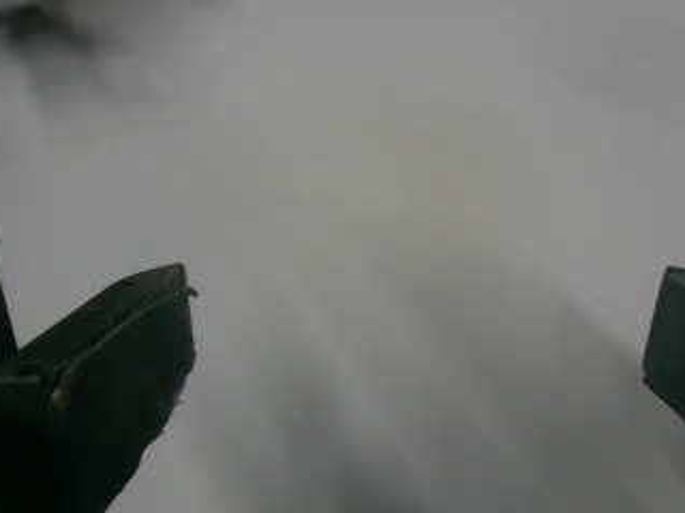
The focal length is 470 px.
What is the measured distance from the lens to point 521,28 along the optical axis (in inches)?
10.21

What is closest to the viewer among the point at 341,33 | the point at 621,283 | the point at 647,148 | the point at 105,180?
the point at 621,283

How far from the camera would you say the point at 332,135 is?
22.3 cm

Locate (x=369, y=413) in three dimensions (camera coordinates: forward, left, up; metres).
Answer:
(0.144, -0.008, -0.049)

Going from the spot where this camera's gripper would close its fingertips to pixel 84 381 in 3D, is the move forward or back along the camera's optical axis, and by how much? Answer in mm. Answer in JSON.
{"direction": "back", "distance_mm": 51}

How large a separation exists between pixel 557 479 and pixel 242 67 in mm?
251

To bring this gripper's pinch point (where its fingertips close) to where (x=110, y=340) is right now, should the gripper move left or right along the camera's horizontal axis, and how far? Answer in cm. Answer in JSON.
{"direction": "left", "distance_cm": 4.7}

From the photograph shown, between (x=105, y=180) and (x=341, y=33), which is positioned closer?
(x=105, y=180)

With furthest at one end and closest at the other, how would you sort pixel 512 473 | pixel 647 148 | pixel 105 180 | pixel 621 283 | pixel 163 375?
pixel 105 180, pixel 647 148, pixel 621 283, pixel 512 473, pixel 163 375

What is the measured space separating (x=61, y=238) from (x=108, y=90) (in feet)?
0.36

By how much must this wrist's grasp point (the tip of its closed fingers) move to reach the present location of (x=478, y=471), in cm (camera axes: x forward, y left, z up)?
(1.8, -2.3, -5.5)

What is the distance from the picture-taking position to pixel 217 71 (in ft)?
0.88

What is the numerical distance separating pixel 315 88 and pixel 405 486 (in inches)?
7.76

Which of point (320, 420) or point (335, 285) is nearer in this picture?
point (320, 420)

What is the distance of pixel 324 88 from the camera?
247mm

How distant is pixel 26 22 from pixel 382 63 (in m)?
0.26

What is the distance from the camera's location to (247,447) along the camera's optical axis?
0.14m

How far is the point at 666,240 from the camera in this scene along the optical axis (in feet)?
0.54

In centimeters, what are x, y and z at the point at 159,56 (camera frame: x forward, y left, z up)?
(28.6, 11.0, 12.1)

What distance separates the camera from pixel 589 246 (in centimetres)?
16.9

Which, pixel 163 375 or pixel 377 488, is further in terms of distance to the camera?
pixel 377 488

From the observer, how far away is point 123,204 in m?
0.21

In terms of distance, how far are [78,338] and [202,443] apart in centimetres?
9.4

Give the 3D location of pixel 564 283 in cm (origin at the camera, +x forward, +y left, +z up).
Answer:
(16.1, -7.9, -1.0)

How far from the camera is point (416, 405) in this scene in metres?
0.14

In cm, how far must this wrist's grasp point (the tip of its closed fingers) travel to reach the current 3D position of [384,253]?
6.8

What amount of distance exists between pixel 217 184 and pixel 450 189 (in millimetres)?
104
